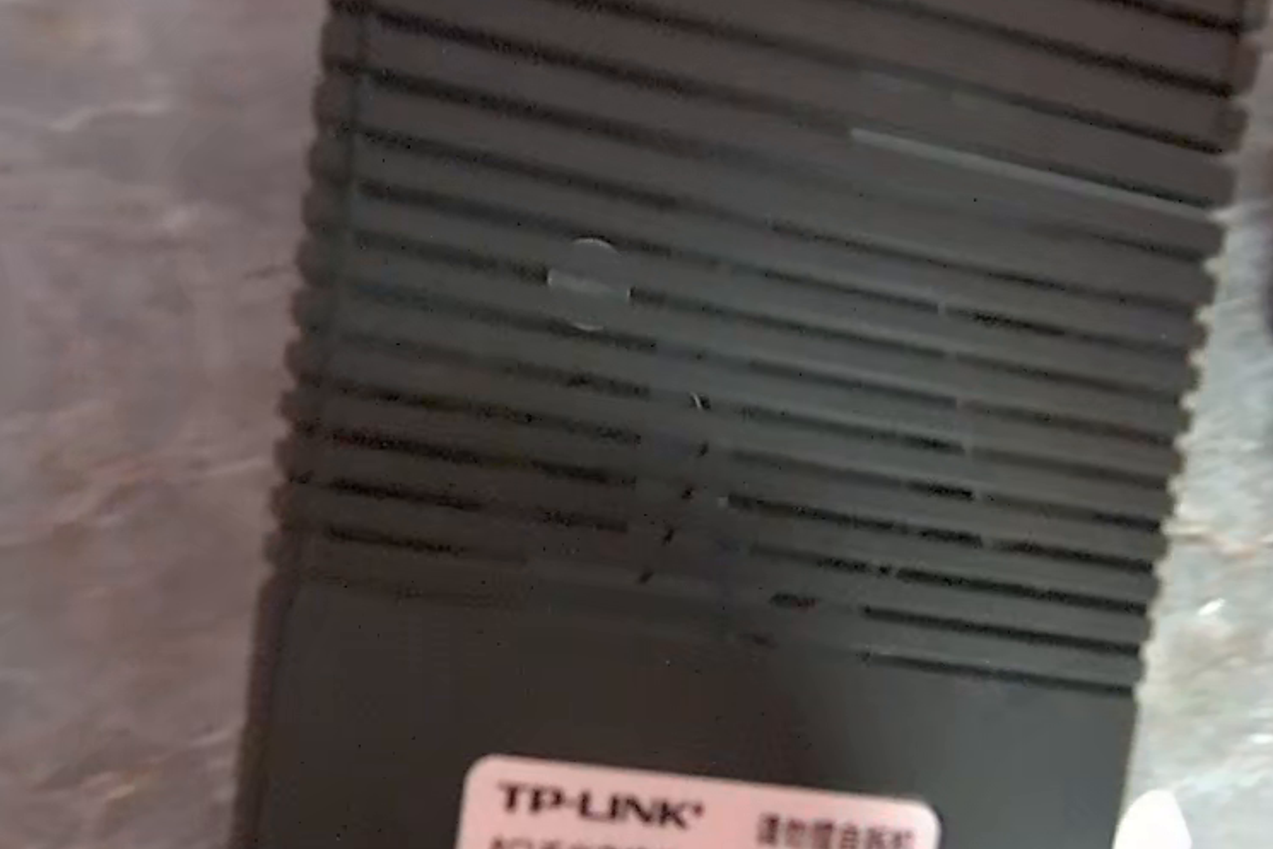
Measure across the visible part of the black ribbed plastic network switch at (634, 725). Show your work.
True size: about 6.4 cm
Edges: (252, 676), (1124, 788)
Apparent size = sqrt((1124 - 252)^2 + (788 - 676)^2) = 879 px
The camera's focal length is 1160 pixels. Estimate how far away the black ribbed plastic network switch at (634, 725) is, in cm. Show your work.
Distance = focal length * true size / apparent size = 1160 * 6.4 / 879 = 8.4 cm
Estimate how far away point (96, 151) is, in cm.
9.6
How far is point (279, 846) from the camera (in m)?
0.08
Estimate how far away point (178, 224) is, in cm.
9.8
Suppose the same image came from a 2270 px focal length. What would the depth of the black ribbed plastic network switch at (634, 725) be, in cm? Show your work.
Distance = focal length * true size / apparent size = 2270 * 6.4 / 879 = 16.5 cm
